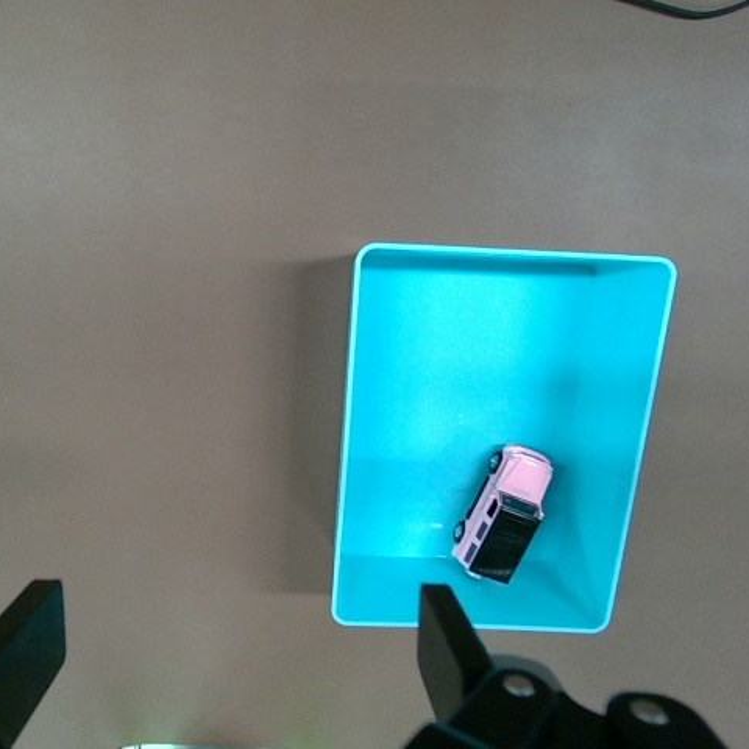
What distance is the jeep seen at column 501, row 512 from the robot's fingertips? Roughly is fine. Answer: The distance from the fingertips to the jeep seen at column 501, row 512 is 0.41 meters.
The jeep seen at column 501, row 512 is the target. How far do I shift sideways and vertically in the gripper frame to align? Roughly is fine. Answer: To center the jeep seen at column 501, row 512 on the tool axis, the gripper moves 0.20 meters right and 0.10 meters down.
